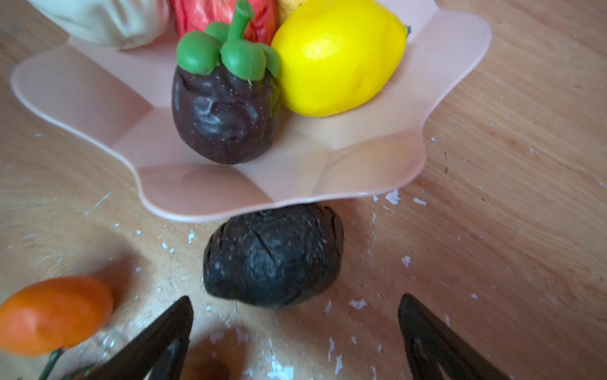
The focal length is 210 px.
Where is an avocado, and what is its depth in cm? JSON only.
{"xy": [272, 256], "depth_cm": 9.8}
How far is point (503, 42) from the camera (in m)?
0.207
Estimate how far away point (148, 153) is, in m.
0.119
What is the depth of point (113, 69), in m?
0.136
